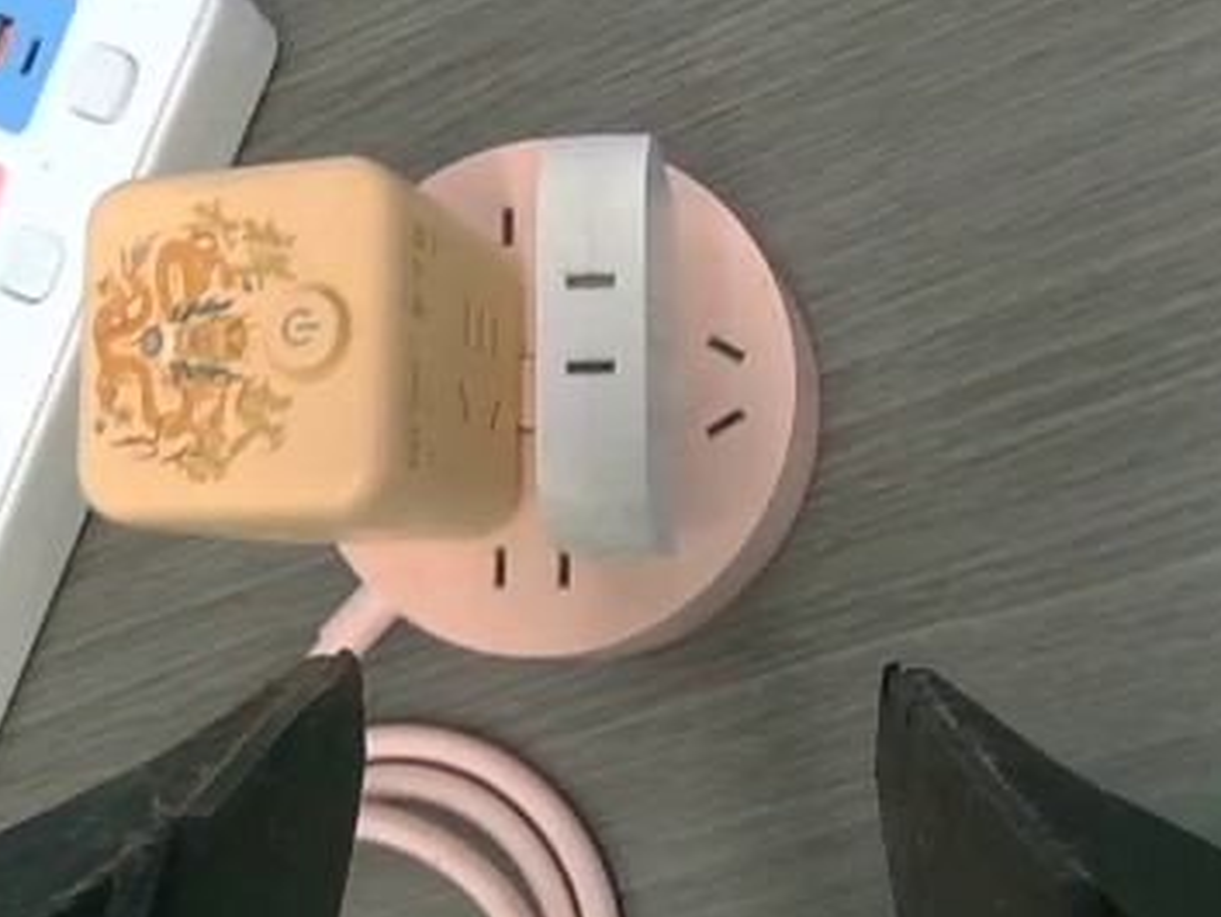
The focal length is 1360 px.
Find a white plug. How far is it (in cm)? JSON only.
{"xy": [600, 347], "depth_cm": 19.6}
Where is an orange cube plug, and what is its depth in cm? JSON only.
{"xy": [254, 354], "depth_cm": 20.8}
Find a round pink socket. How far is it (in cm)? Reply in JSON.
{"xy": [717, 451], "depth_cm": 24.8}
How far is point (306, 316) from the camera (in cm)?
20.3
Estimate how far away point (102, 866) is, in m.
0.087
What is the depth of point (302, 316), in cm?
20.4
